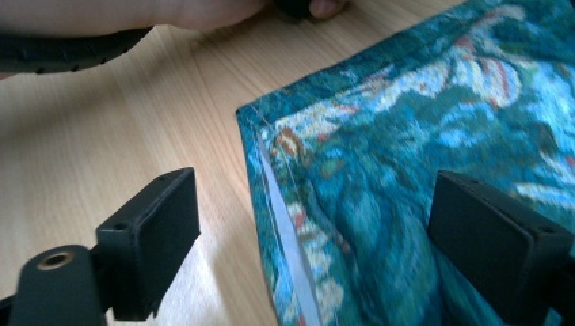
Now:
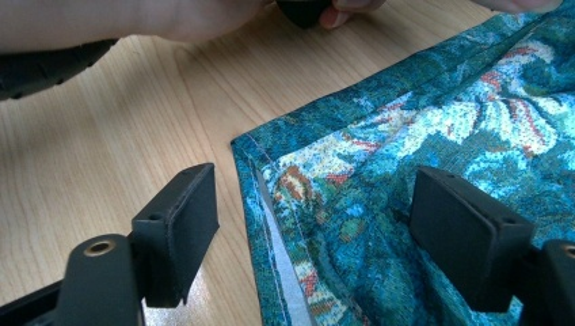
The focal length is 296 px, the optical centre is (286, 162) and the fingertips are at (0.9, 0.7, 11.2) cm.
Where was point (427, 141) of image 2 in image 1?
[402, 98]
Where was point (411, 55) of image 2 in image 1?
[394, 33]
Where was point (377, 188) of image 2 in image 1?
[356, 134]
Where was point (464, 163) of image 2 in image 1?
[438, 113]
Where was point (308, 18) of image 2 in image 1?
[299, 7]
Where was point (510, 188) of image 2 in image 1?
[482, 136]
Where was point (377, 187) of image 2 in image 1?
[356, 134]
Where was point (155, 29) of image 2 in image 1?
[167, 16]
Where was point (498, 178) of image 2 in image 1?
[471, 128]
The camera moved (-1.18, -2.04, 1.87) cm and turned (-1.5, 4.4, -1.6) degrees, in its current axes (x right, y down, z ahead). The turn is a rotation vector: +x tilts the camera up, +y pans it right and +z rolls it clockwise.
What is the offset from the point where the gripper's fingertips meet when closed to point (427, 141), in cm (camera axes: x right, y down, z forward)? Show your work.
Match in image 1: (402, 98)
Lens distortion: small
Without the rotation = (402, 98) rotated by (1.5, -4.4, 1.6) degrees = (379, 95)
Disparity in x = 379 - 427 = -48 px
Pixels from centre = 379 - 286 = 93 px
Depth = (focal length · move right - pixels from centre · move ahead) / disparity = (296 · (-1.18) - 93 · 1.87) / (-48) = (-349.28 - 173.91) / (-48) = -523.19 / (-48) = 10.9 cm
Right of the camera = (x - centre x) · depth / focal length = (427 - 286) · 10.9 / 296 = 5.2 cm
Down from the camera = (y - centre y) · depth / focal length = (141 - 162) · 10.9 / 296 = -0.8 cm
Offset = (right, down, depth) - fingertips = (5.2, -0.8, 10.9) - (0.9, 0.7, 11.2) = (4.3, -1.5, -0.3) cm
Would the fingertips close on that exact spot? maybe
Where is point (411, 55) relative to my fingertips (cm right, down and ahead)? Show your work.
Match in image 1: (394, 33)
Lens distortion: small
Without the rotation = (394, 33) rotated by (1.5, -4.4, 1.6) degrees = (374, 30)
Disparity in x = 374 - 411 = -37 px
Pixels from centre = 374 - 286 = 88 px
Depth = (focal length · move right - pixels from centre · move ahead) / disparity = (296 · (-1.18) - 88 · 1.87) / (-37) = (-349.28 - 164.56) / (-37) = -513.84 / (-37) = 13.9 cm
Right of the camera = (x - centre x) · depth / focal length = (411 - 286) · 13.9 / 296 = 5.9 cm
Down from the camera = (y - centre y) · depth / focal length = (55 - 162) · 13.9 / 296 = -5.0 cm
Offset = (right, down, depth) - fingertips = (5.9, -5.0, 13.9) - (0.9, 0.7, 11.2) = (5.0, -5.7, 2.7) cm
Would the fingertips close on that exact spot? no
